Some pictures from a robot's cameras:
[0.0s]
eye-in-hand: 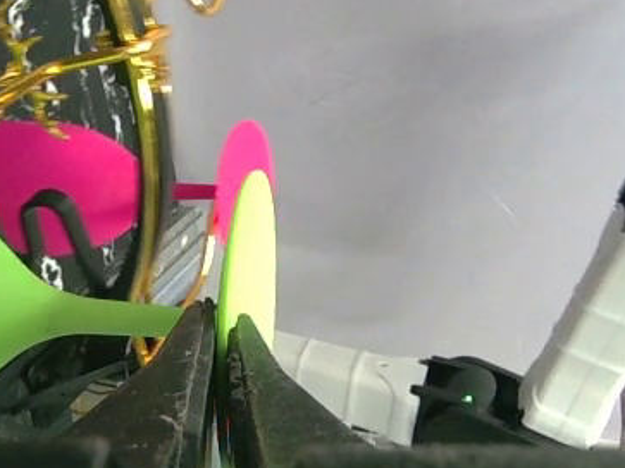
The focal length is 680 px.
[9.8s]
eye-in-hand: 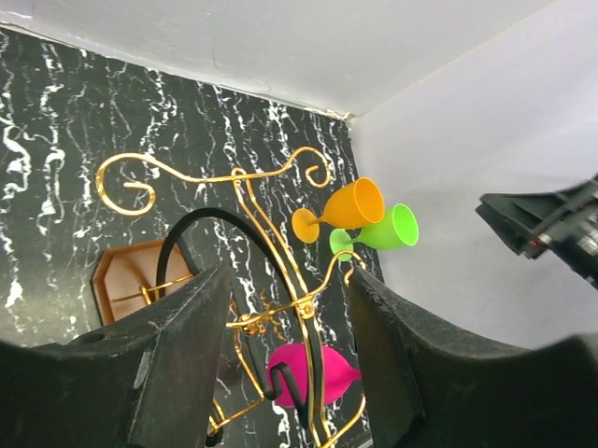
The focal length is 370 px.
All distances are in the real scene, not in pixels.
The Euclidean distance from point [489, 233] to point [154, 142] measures 65.8 centimetres.
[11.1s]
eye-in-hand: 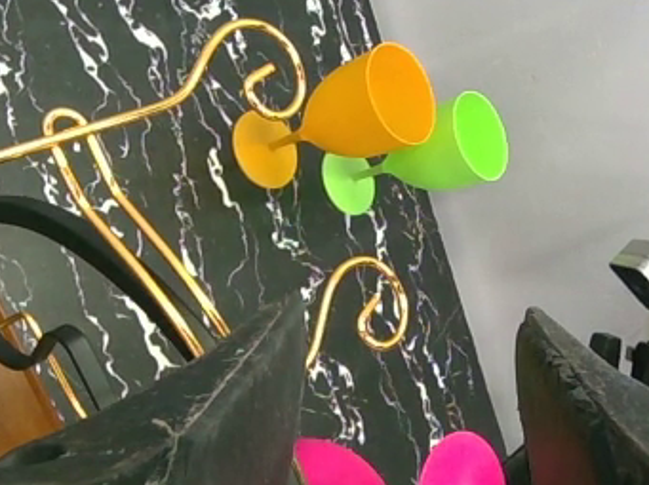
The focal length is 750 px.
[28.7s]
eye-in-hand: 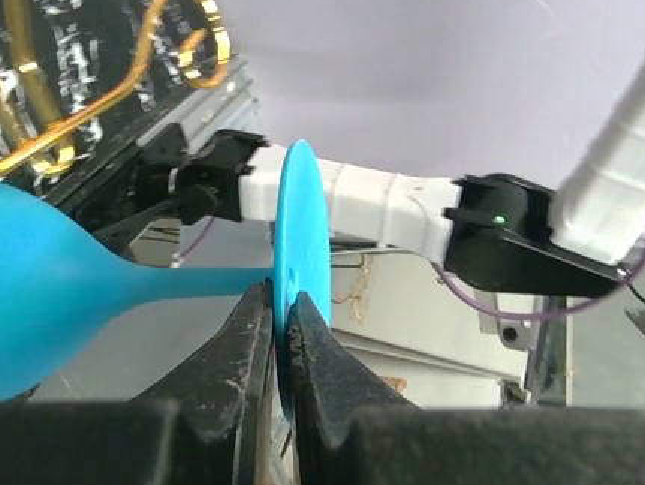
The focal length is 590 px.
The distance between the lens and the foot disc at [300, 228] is 15.3 centimetres.
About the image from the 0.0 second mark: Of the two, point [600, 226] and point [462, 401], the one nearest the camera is point [462, 401].
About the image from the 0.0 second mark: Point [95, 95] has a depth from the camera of 67.0 centimetres.
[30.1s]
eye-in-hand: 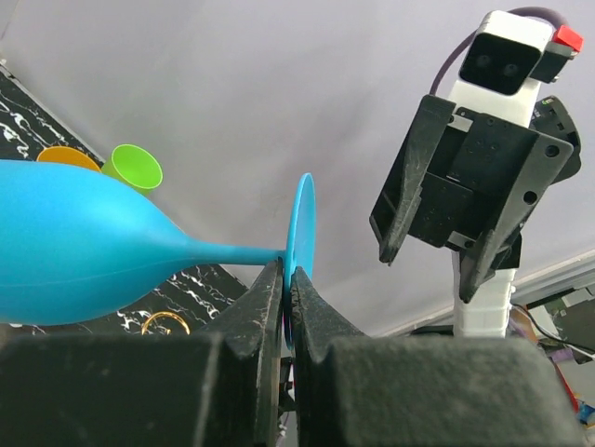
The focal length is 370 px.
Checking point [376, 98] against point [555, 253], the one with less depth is point [376, 98].
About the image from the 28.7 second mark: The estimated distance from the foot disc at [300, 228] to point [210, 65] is 66.0 centimetres.
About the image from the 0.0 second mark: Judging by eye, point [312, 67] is 78.6 centimetres from the camera.
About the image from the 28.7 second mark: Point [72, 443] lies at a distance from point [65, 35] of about 57.7 centimetres.
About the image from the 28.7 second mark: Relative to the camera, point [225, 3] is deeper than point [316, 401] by 68.5 centimetres.
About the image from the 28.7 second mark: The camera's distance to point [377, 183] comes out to 52.1 centimetres.
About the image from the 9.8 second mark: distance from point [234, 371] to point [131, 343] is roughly 53.5 centimetres
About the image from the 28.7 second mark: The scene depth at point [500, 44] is 69.1 centimetres.
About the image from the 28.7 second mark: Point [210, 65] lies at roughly 75.6 centimetres from the camera.
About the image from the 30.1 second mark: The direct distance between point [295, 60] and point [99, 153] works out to 44.4 centimetres.
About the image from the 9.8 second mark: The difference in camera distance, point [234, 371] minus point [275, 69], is -17.3 centimetres.
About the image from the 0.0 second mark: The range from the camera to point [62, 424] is 63.1 centimetres.
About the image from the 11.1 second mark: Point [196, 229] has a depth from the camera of 62.8 centimetres.
